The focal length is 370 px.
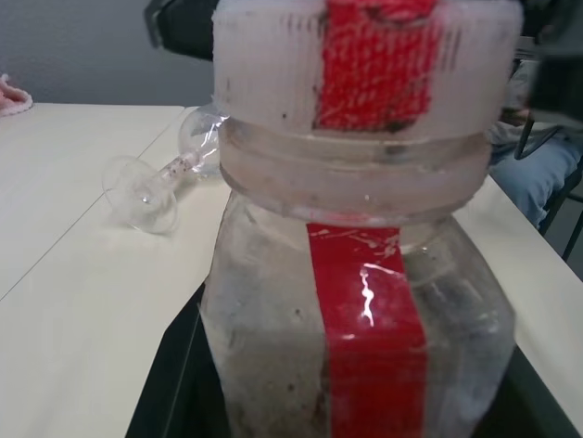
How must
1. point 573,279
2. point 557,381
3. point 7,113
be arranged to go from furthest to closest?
1. point 7,113
2. point 573,279
3. point 557,381

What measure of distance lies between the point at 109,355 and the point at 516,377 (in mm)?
216

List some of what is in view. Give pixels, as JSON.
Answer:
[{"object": "clear stemmed wine glass", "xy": [165, 173]}]

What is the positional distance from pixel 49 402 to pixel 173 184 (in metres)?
0.21

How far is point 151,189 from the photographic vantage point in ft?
1.17

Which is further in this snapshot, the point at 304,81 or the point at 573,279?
the point at 573,279

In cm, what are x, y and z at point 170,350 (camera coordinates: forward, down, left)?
(6.4, 2.3, 2.1)

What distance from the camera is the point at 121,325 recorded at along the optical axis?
0.760 feet

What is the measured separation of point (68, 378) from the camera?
201 millimetres

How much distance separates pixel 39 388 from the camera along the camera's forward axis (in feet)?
0.65

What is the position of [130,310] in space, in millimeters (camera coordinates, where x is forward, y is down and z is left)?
(242, 61, 107)

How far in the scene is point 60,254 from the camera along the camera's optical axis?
0.29 metres

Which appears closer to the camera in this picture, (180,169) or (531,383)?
(531,383)

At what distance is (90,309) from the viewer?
243 mm

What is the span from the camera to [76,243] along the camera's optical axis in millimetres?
303

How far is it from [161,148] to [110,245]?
0.21m

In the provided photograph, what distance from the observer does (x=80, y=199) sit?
361 millimetres
